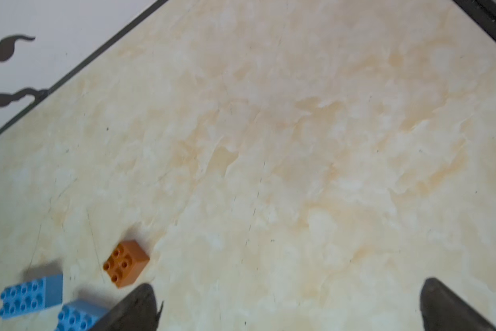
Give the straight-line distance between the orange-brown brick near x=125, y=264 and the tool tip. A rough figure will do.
0.26 metres.

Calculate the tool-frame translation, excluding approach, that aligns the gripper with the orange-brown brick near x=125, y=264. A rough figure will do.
0.17 metres to the left, 0.14 metres down.

